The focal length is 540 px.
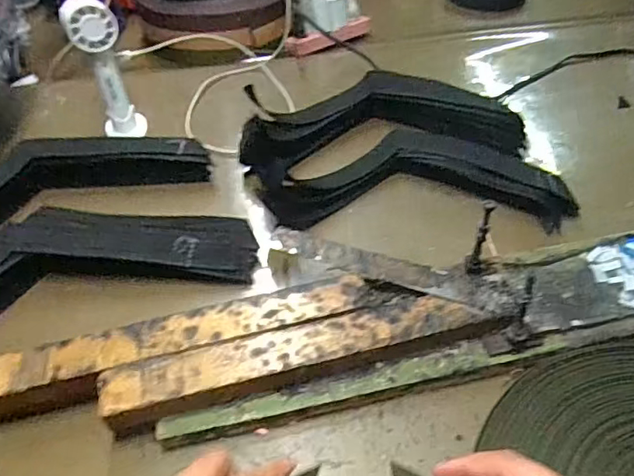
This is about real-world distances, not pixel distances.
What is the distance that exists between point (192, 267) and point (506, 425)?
304 mm

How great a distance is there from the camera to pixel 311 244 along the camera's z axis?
19.08 inches

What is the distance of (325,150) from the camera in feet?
2.134

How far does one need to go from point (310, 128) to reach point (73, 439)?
15.80 inches

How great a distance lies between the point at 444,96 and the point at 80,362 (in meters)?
0.498

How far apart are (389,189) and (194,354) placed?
11.14 inches

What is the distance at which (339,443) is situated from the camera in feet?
1.332

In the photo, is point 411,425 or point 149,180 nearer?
point 411,425

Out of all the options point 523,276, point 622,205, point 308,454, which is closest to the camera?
point 308,454

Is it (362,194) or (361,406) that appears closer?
(361,406)

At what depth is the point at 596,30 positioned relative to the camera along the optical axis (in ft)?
3.857

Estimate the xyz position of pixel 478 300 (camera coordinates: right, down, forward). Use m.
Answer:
(0.132, 0.051, 0.435)

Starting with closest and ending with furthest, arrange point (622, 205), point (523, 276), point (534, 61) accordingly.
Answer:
1. point (523, 276)
2. point (622, 205)
3. point (534, 61)

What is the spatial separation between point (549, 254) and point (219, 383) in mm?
322

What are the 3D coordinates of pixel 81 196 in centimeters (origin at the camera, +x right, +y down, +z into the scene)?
(-24.2, -4.3, 58.3)

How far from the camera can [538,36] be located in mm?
1252

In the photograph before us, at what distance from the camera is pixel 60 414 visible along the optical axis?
1.439 ft

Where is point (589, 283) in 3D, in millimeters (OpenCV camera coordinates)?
(244, 41, 471)

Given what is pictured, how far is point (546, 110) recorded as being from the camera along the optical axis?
0.694 meters

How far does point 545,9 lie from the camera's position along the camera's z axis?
1204 millimetres

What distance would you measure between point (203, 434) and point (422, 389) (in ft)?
0.554

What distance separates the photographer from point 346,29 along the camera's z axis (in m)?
0.866

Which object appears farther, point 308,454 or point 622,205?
point 622,205
